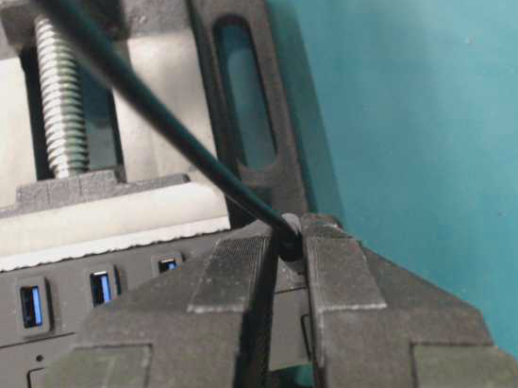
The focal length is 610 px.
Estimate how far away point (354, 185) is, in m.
0.264
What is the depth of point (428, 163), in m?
0.267
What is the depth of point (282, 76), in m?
0.267
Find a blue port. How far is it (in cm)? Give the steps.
Location: (30, 294)
Opposite edges: (29, 287), (33, 327)
Size in pixels = sqrt((33 - 29)**2 + (327 - 287)**2) = 40 px
True size ~ 1.2 cm
Distance = focal length * true size / size in pixels = 610 * 1.2 / 40 = 18.3 cm
